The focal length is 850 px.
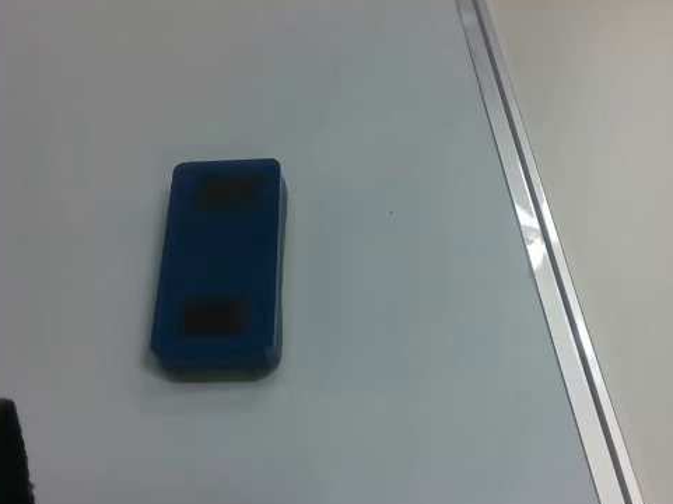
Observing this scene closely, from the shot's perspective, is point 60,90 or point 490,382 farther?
point 60,90

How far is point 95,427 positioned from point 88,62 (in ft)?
0.799

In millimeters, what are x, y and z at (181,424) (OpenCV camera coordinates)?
(-68, 75, 375)

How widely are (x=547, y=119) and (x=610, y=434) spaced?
0.633 ft

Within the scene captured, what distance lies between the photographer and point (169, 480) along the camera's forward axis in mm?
359

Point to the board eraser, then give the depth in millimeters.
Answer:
(220, 268), 399 millimeters

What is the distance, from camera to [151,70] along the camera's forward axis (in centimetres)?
51.5

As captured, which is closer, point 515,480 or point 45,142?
point 515,480

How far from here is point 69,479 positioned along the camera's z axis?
0.361 metres

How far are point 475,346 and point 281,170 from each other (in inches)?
5.80

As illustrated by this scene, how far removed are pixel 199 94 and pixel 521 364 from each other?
0.809 feet

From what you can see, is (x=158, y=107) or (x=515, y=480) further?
(x=158, y=107)

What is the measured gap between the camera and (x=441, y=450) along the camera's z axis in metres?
0.363

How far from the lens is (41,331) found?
1.336 ft

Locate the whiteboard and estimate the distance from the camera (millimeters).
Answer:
(86, 76), 515 millimeters

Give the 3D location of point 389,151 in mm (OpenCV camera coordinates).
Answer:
(29, -55, 469)

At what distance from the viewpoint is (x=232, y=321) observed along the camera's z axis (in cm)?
38.2

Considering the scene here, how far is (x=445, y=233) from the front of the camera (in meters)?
0.434

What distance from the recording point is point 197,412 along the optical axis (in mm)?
378
